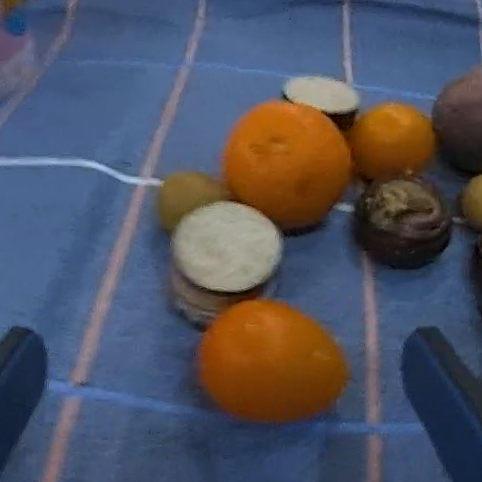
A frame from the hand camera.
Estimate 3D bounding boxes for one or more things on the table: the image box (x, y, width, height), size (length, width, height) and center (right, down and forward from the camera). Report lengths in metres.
orange fruit: [198, 299, 151, 124], [0.036, 0.029, 0.030], [0.008, 0.038, 0.130] m

